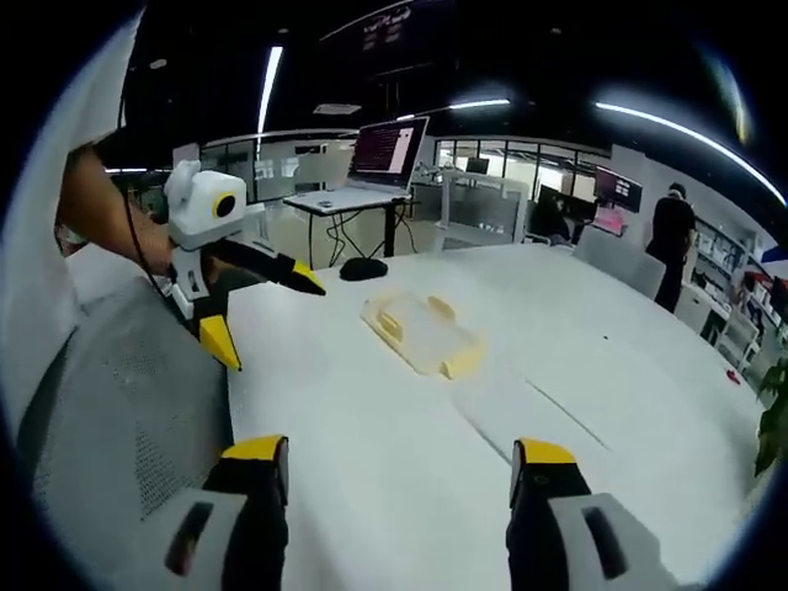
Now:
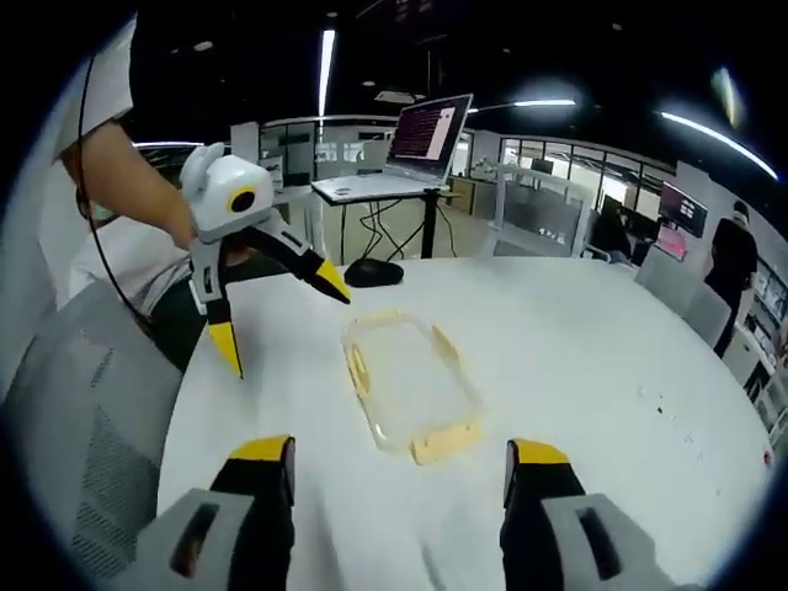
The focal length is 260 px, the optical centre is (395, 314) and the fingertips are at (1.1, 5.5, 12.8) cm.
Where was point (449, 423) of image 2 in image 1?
[462, 351]
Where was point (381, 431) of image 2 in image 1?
[415, 365]
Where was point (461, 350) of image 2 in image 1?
[452, 311]
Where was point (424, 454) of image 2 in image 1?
[452, 371]
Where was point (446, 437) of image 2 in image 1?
[463, 357]
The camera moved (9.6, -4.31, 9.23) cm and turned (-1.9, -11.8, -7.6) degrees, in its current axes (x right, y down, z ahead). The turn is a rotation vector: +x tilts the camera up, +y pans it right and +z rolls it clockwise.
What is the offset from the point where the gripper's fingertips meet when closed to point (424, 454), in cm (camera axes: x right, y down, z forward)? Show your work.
In image 1: (452, 371)
Lens distortion: noticeable, but triangulation still works here
Corrected for the turn = (452, 371) rotated by (1.9, 11.8, 7.6) degrees = (503, 377)
Shift in x = 503 - 424 = 79 px
Pixels from centre = 503 - 395 = 108 px
Depth = (focal length * move right - pixels from centre * move ahead) / shift = (260 * 9.6 - 108 * 9.23) / 79 = (2496 - 996.84) / 79 = 1499.16 / 79 = 19.0 cm
Right of the camera ≈ 2.4 cm
Down from the camera ≈ 11.5 cm
From the fingertips = (right, down, depth) - fingertips = (2.4, 11.5, 19.0) - (1.1, 5.5, 12.8) = (1.3, 6.0, 6.2) cm
Between the fingers? no
